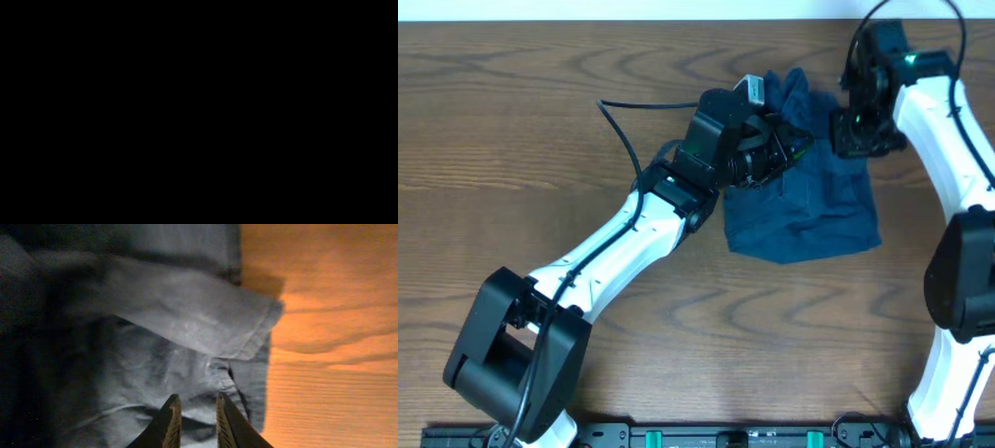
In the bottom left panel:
Q: Measure the sideways offset of the stitched hem at (251, 342) from the jaws.
A: right: 4.8 cm
Q: Along the line the hand is pointing, how far ahead of the fingertips does the stitched hem at (251, 342) lie?
A: 8.8 cm
